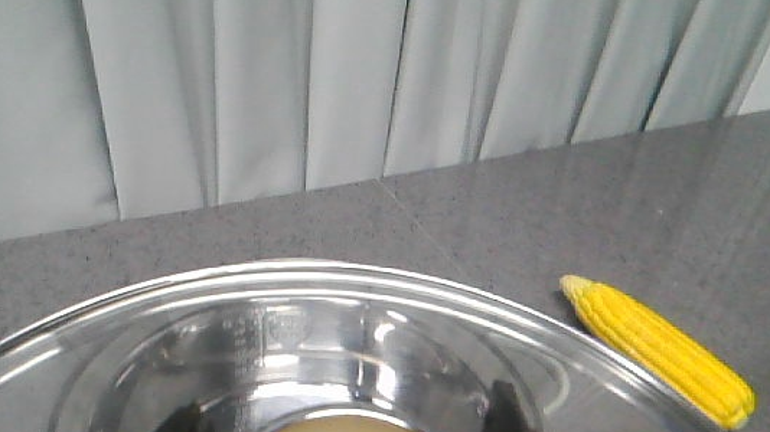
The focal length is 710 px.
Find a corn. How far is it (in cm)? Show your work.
Pixel: (612, 314)
Opposite edges: (563, 278), (750, 413)
Size in the image = sqrt((750 - 563)^2 + (413 - 278)^2) = 231 px
Real size ≈ 18.0 cm
Depth = focal length * real size / size in the image = 710 * 18.0 / 231 = 55.3 cm
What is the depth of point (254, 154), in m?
0.703
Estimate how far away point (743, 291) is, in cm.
67.5
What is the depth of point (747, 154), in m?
0.908
